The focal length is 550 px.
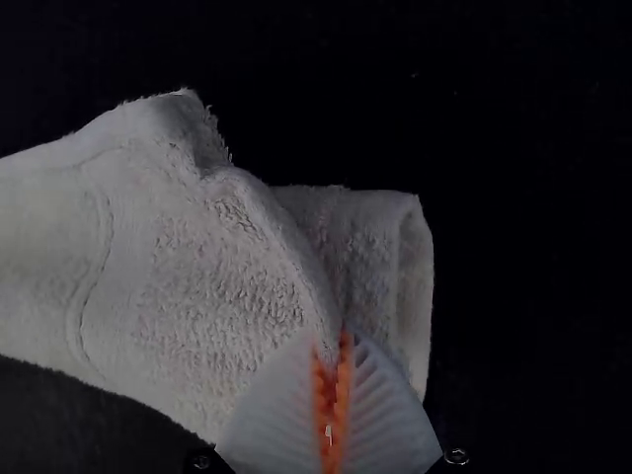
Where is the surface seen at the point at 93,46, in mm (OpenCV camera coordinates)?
(-95, -83, 192)

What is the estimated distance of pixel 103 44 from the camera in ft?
0.622

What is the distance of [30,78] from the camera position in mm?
213

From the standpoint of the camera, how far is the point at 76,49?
0.196 metres

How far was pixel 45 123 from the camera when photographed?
0.701ft

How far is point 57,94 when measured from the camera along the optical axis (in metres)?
0.206

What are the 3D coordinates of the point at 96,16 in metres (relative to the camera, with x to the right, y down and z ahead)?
(-0.094, -0.096, 0.188)

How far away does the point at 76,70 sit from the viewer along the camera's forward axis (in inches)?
7.80

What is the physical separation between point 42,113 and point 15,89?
0.100 ft

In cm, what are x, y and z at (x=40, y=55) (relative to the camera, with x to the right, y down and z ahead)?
(-13.2, -8.9, 20.6)

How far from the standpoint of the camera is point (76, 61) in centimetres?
19.7

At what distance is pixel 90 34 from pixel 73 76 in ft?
0.067

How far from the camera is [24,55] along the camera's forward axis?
0.212 m

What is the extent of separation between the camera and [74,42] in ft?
0.641
